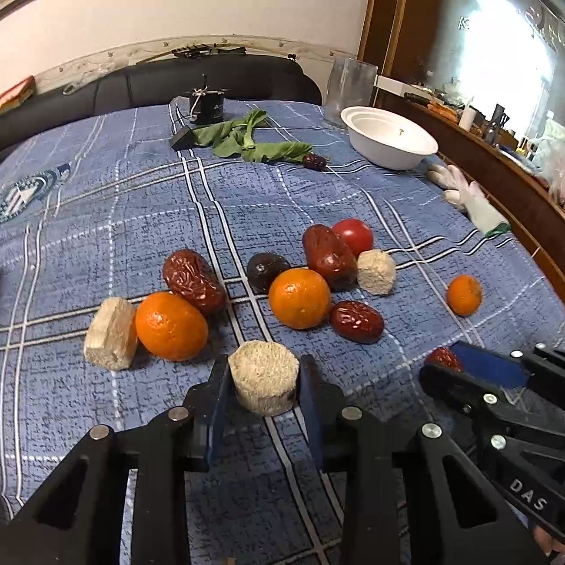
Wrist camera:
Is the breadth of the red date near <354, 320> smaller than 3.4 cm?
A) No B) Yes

B

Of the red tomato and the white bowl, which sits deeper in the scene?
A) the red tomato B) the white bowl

B

